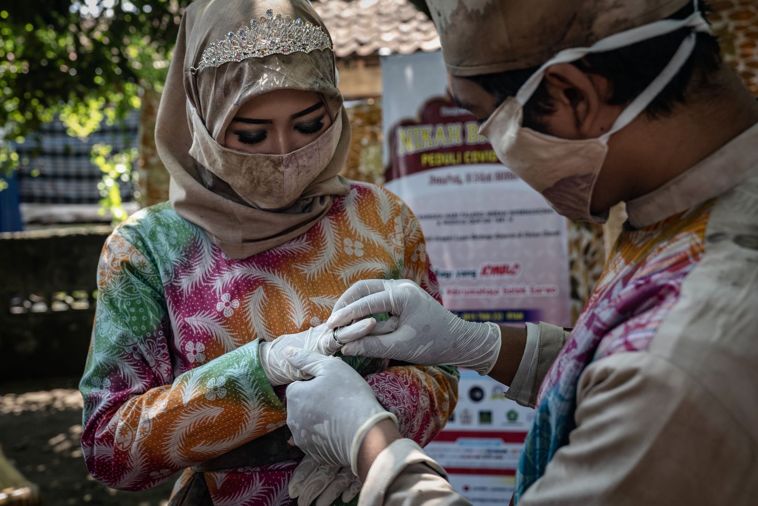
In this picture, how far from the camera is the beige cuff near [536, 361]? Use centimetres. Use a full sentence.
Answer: The range from the camera to the beige cuff near [536, 361] is 114.9 centimetres.
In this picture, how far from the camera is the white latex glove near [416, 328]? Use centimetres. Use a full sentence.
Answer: The range from the camera to the white latex glove near [416, 328] is 111.3 centimetres.
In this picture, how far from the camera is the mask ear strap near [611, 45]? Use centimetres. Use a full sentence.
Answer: The range from the camera to the mask ear strap near [611, 45] is 85.9 centimetres.
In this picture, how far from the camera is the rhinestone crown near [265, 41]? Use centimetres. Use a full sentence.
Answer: The range from the camera to the rhinestone crown near [265, 41] is 115.1 centimetres.
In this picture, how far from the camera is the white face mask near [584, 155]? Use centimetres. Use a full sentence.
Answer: The range from the camera to the white face mask near [584, 155] is 89.6 centimetres.
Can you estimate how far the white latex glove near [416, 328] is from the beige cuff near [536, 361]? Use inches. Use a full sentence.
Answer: The 3D distance between the beige cuff near [536, 361] and the white latex glove near [416, 328] comes to 5.9 inches.
